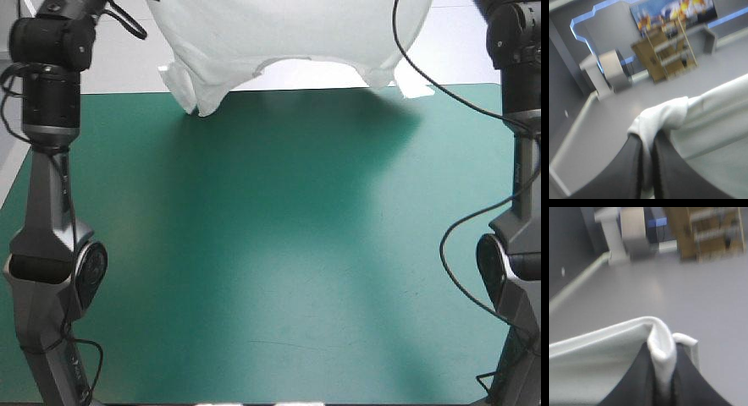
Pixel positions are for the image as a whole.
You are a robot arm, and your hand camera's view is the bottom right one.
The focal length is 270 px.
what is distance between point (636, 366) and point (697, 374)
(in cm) 2.1 centimeters
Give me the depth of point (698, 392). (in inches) 3.2 inches
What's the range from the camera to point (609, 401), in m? 0.077 meters
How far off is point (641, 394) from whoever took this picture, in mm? 80 millimeters
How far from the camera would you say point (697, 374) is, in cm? 9.0 centimeters
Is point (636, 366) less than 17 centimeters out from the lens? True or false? True
